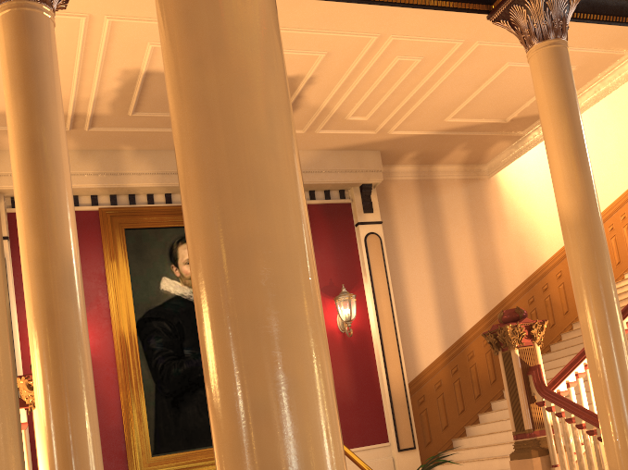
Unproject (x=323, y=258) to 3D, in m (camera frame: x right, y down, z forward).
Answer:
(0.15, 0.34, 11.25)

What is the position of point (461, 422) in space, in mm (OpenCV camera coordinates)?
(2199, 2731, 11427)

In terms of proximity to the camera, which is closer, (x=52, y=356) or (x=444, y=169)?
(x=52, y=356)

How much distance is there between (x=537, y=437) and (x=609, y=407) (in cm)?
120

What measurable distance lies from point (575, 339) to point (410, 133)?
13.1 ft

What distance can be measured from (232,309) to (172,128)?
59 centimetres

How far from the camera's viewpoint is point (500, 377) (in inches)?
468

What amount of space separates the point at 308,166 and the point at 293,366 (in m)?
9.17

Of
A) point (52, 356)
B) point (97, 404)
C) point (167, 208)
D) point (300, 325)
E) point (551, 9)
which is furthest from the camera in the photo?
point (167, 208)

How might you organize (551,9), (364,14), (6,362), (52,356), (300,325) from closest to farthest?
(6,362) < (300,325) < (52,356) < (551,9) < (364,14)

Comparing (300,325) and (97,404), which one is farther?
(97,404)

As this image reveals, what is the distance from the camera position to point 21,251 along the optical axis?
5212 millimetres

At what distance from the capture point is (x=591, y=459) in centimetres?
673

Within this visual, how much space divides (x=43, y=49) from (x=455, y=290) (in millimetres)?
7855

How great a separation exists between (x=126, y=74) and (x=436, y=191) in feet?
18.1

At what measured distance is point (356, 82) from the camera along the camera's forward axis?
9.45m

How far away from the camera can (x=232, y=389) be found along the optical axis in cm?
207

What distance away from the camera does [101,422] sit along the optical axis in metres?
9.61

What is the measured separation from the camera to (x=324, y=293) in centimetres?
1109

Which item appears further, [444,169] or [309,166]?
[444,169]

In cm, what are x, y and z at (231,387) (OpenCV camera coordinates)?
(-21, 39, 208)

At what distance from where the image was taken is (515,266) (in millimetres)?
12591

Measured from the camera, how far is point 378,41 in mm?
8665
